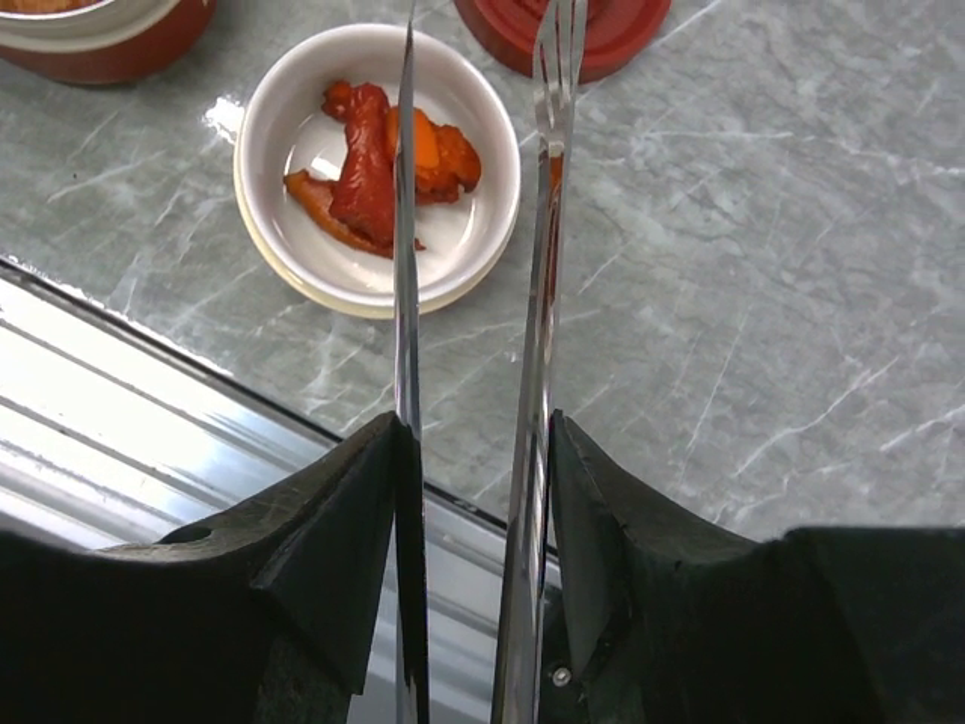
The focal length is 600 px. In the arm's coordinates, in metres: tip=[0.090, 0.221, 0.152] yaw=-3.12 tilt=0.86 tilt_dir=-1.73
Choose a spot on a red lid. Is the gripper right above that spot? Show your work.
Red lid: pixel (621, 26)
Going straight down, the gripper lands at: (425, 385)
Error right in the image ≈ 0.098 m
Error up in the image ≈ 0.180 m
Image right, in the arm's axes = (cos(yaw), sin(yaw)) = (cos(-3.12), sin(-3.12)) = (-1.000, -0.022)
Image up, in the arm's axes = (-sin(yaw), cos(yaw)) = (0.022, -1.000)
Move = error right * image right + error up * image up = 0.098 * (-1.000, -0.022) + 0.180 * (0.022, -1.000) = (-0.094, -0.182) m
New position = tip + move = (0.090, 0.221) + (-0.094, -0.182) = (-0.004, 0.039) m
Distance to move = sqrt((-0.094)^2 + (-0.182)^2) = 0.205 m
Lined up (within 0.02 m)? 0.205 >= 0.02, so no
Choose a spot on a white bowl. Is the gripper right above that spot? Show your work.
White bowl: pixel (287, 136)
Going straight down, the gripper lands at: (425, 385)
Error right in the image ≈ -0.060 m
Error up in the image ≈ 0.108 m
Image right, in the arm's axes = (cos(yaw), sin(yaw)) = (cos(-3.12), sin(-3.12)) = (-1.000, -0.022)
Image up, in the arm's axes = (-sin(yaw), cos(yaw)) = (0.022, -1.000)
Move = error right * image right + error up * image up = -0.060 * (-1.000, -0.022) + 0.108 * (0.022, -1.000) = (0.062, -0.107) m
New position = tip + move = (0.090, 0.221) + (0.062, -0.107) = (0.152, 0.114) m
Distance to move = sqrt(0.062^2 + (-0.107)^2) = 0.124 m
Lined up (within 0.02 m)? 0.124 >= 0.02, so no
